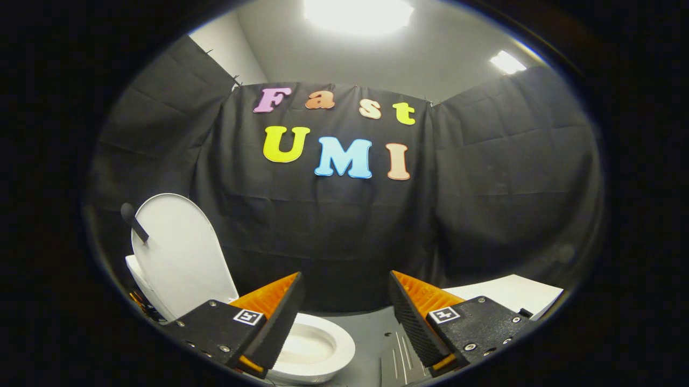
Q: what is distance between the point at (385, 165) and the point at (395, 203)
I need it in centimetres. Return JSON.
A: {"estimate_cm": 31.4}
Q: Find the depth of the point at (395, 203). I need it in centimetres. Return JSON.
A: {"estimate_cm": 118.2}
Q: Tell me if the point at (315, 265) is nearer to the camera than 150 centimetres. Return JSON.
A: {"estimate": true}
